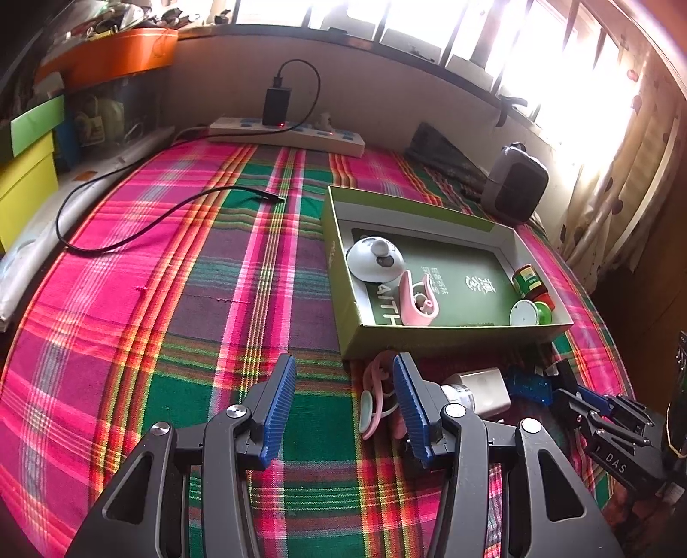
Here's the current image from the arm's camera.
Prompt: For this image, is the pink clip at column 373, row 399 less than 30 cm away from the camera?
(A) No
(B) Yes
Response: B

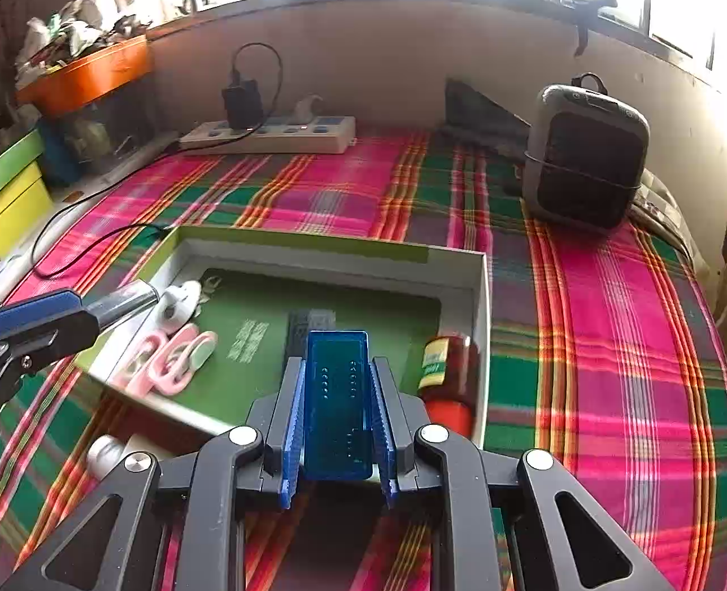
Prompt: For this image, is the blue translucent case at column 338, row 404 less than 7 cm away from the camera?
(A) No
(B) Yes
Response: A

